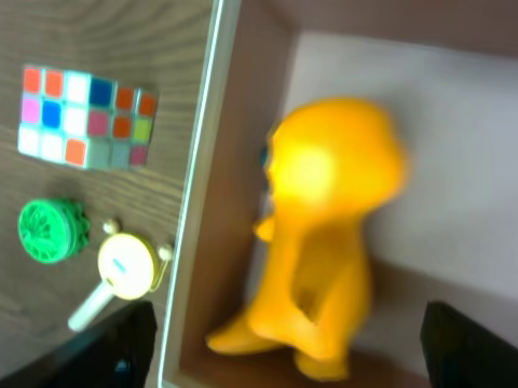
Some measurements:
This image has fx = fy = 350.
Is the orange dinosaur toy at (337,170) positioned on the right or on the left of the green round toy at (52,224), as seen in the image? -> right
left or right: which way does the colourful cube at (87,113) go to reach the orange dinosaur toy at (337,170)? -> right
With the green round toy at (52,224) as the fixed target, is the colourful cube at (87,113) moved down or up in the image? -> down
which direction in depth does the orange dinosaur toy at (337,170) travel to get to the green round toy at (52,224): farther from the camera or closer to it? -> farther
